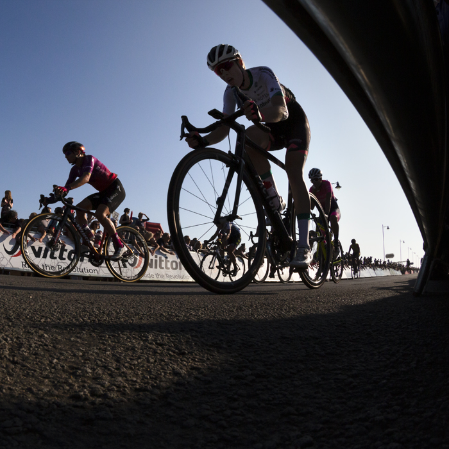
nearer the camera? the spot at pixel column 426, row 103 or the cyclist located at column 279, row 136
Reply in plain English.
The spot at pixel column 426, row 103, it seems.
Give the depth of the bicycle frame located at column 253, row 174 relative to the camera. Answer in centimeters. Reply in plain English.
Maybe 325 centimeters.
Find the depth of the spot at pixel column 280, row 253. Answer in centimeters. Reply in plain English.
The camera is 353 centimeters from the spot at pixel column 280, row 253.
